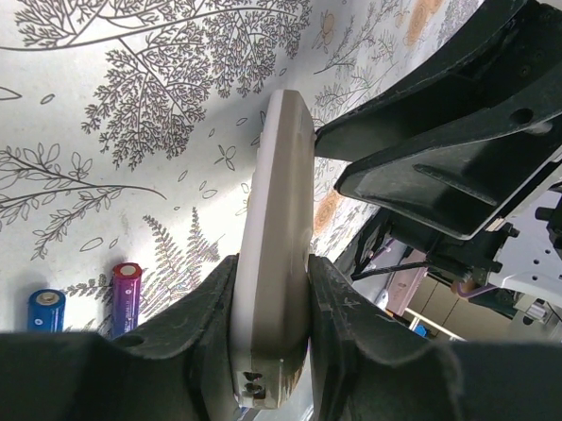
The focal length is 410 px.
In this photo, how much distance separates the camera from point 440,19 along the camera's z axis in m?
0.370

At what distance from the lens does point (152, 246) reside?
16.8 centimetres

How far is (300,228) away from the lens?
13.0 cm

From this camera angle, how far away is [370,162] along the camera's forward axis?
173mm

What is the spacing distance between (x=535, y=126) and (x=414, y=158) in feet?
0.161

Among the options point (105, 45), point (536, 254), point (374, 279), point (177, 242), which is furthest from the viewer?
point (374, 279)

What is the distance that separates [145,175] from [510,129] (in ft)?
0.473

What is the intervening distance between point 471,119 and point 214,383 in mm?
150

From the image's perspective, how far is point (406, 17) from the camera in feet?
0.976

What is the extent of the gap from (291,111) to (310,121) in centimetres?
1.6

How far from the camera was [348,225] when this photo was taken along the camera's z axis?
421mm

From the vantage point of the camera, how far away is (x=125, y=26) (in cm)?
11.4

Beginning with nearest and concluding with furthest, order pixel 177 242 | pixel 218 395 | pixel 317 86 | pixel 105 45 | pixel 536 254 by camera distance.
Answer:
1. pixel 218 395
2. pixel 105 45
3. pixel 177 242
4. pixel 317 86
5. pixel 536 254

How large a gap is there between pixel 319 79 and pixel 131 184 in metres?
0.128

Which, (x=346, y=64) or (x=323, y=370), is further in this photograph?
(x=346, y=64)

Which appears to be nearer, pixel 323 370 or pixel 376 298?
pixel 323 370

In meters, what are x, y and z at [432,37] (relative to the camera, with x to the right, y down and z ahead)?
(0.140, -0.161, 0.374)

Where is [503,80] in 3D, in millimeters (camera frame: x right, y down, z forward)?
(107, -63, 193)

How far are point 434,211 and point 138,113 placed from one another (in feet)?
0.471

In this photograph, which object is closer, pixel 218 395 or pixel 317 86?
pixel 218 395

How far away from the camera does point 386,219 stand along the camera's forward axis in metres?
0.526

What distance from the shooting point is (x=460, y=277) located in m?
0.485

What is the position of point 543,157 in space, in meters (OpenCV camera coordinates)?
(0.115, -0.023, 0.175)
